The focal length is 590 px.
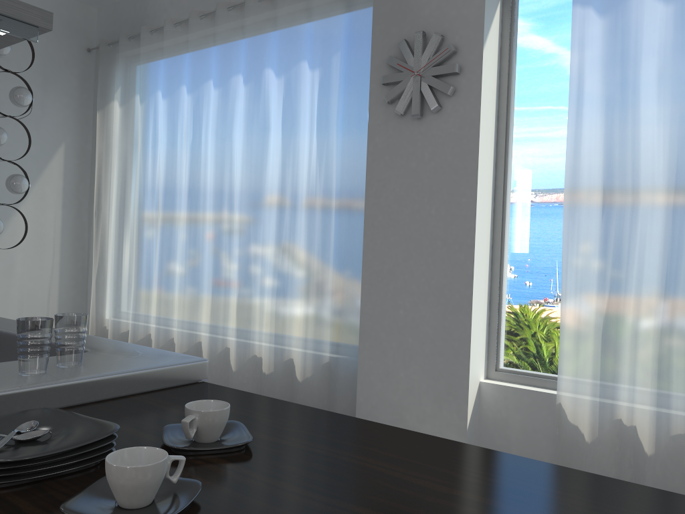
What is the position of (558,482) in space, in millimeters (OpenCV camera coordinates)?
(337, 351, 924)

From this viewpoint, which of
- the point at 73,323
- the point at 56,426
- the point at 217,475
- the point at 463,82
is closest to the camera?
the point at 217,475

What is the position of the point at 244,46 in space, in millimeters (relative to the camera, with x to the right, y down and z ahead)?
(-737, -1582, 4460)

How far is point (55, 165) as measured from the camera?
5530 mm

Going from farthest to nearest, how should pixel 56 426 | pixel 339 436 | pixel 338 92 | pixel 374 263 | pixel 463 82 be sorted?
pixel 338 92 → pixel 374 263 → pixel 463 82 → pixel 339 436 → pixel 56 426

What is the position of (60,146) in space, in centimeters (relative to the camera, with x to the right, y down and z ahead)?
(-264, -104, 556)

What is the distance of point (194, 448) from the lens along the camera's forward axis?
0.97 metres

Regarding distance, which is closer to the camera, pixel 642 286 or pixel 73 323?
pixel 73 323

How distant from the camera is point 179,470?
807 millimetres

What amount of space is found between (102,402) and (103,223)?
4.64m

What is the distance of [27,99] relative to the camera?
459 cm

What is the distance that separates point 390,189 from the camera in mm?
3629

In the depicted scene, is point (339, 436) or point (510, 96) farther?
point (510, 96)

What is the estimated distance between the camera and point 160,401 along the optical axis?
1313mm

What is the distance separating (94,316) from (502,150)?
159 inches

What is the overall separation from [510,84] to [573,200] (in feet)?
2.76

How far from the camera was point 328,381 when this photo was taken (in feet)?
13.2

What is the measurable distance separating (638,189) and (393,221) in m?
1.34

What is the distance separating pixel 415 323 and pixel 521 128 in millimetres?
1290

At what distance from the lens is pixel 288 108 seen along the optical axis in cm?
421

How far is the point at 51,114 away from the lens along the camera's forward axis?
5.48 meters

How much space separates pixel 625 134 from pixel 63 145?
4844mm

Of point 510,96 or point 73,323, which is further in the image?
point 510,96
